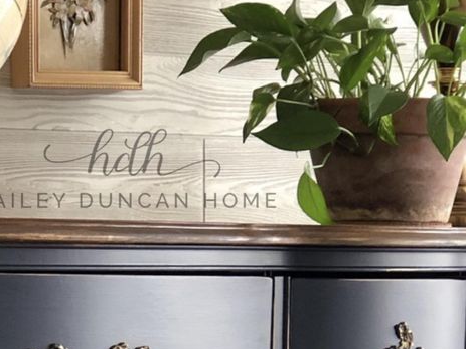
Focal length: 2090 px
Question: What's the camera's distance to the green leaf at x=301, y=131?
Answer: Approx. 2.12 m

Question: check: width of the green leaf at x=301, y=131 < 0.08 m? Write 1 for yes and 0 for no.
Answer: 1

